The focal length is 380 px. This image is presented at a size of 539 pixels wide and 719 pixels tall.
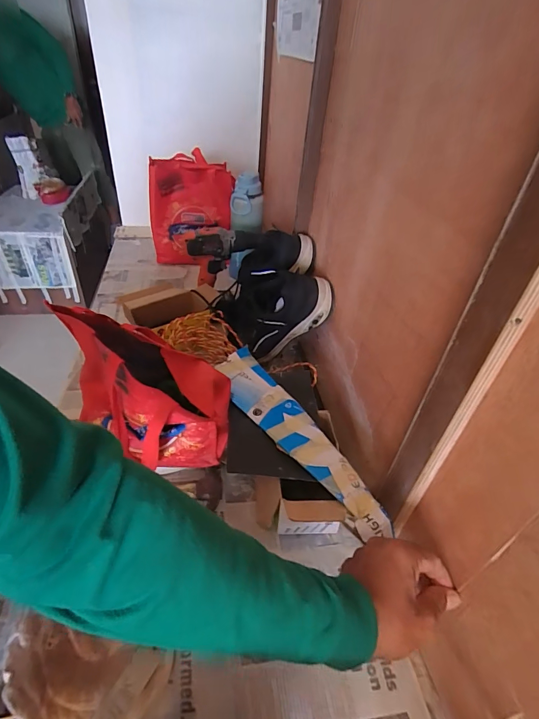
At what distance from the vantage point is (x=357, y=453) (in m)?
0.615

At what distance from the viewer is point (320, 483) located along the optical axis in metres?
0.505

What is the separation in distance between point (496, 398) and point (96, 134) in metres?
2.668

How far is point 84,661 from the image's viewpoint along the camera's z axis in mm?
422

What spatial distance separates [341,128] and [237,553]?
61.8cm

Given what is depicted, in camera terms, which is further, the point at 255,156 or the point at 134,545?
the point at 255,156

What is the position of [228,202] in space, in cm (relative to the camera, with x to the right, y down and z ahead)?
(-11.2, -42.5, 102.2)

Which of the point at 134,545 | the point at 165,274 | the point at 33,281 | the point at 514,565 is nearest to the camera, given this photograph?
the point at 134,545

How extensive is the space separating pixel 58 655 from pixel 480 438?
497 millimetres

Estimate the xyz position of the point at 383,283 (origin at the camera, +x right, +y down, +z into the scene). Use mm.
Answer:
(147, -99, 500)

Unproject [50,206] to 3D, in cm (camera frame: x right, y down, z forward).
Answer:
(-110.3, -77.4, 187.4)

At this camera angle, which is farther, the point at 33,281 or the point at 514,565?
the point at 33,281

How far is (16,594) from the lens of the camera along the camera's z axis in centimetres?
23.6

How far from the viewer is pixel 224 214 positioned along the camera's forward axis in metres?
1.052

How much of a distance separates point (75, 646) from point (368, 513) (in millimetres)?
370

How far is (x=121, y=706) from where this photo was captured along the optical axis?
0.391 metres

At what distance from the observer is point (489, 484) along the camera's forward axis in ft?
1.135

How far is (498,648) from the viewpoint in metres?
0.348

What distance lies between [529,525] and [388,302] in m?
0.275

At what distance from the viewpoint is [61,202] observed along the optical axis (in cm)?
190.2

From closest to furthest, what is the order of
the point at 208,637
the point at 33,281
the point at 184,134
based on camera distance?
the point at 208,637 → the point at 184,134 → the point at 33,281

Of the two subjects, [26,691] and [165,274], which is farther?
[165,274]

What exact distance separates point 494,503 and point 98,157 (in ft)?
8.878
